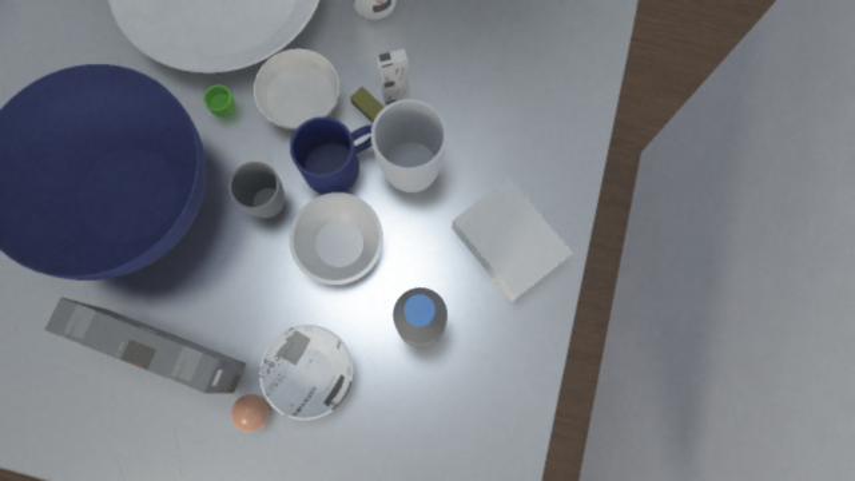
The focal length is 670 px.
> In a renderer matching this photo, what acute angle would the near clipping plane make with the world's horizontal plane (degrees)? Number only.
13
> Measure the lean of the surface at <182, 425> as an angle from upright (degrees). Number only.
90
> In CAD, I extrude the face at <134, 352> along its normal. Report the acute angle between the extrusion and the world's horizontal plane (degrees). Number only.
90
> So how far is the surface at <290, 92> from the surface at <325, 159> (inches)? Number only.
3.8
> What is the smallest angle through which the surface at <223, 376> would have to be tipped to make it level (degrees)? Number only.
90
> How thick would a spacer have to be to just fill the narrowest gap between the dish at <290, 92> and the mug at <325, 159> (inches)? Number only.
0.5
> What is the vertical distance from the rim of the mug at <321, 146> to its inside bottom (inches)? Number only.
2.7
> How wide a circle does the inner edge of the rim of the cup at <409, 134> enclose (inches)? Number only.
2.9
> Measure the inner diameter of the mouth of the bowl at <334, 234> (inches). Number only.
3.8
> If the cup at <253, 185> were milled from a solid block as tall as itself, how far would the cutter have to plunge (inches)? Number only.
2.5
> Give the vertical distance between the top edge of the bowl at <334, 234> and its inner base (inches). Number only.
1.1
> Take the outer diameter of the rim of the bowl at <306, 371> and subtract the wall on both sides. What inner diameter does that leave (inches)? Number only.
3.8
